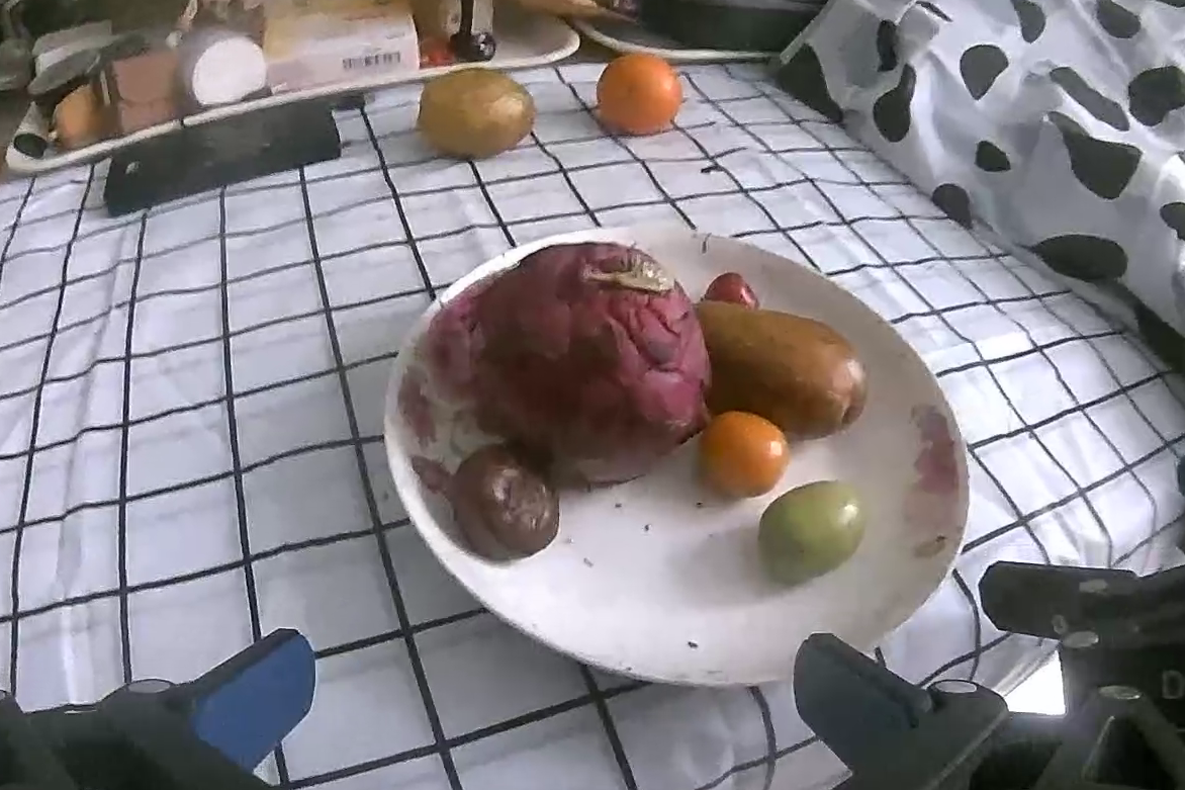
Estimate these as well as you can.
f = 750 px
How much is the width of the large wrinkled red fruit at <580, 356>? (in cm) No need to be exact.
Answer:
7 cm.
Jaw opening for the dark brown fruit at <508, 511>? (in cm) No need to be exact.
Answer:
3 cm.
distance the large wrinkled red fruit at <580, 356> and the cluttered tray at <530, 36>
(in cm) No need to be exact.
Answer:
43 cm.
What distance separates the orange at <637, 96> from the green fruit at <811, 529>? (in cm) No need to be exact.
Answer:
30 cm.
